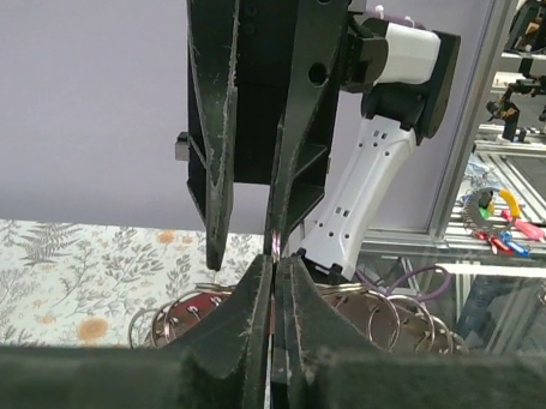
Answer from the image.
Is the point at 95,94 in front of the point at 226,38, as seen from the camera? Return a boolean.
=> False
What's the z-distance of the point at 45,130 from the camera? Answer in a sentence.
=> The z-distance from the camera to the point at 45,130 is 79.8 cm.
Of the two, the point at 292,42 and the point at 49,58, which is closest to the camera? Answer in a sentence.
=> Looking at the point at 292,42 and the point at 49,58, what sits nearer the lens is the point at 292,42.
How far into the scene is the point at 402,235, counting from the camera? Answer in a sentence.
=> The z-distance from the camera to the point at 402,235 is 86.8 cm.
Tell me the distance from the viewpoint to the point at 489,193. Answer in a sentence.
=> The camera is separated from the point at 489,193 by 96.5 cm.
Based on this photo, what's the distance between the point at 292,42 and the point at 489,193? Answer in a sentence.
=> Taking depth into account, the point at 292,42 and the point at 489,193 are 88.2 cm apart.
